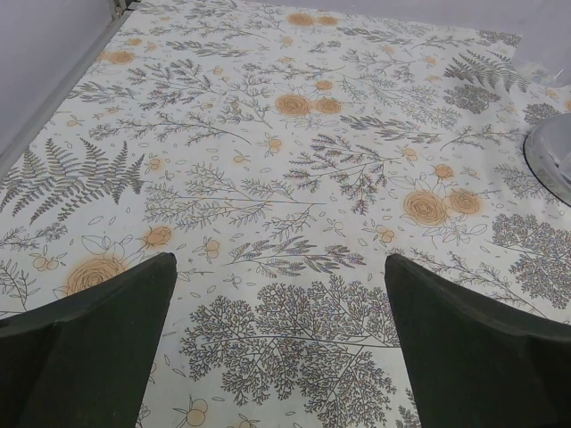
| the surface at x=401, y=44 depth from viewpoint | 486 millimetres |
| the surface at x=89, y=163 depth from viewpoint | 320 millimetres |
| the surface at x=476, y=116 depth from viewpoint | 400 millimetres |
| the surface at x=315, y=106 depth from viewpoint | 390 millimetres |
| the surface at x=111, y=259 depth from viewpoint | 265 millimetres |
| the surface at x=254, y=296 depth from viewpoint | 256 millimetres |
